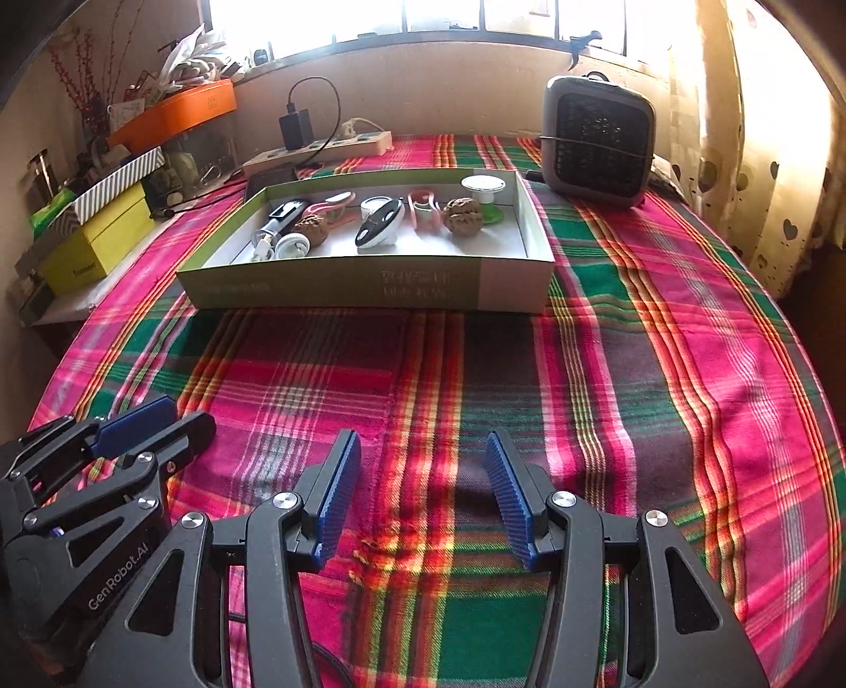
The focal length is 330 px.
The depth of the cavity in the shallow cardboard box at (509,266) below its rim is 3 centimetres.
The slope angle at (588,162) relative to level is 86°.
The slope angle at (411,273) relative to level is 89°.
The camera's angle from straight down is 42°.
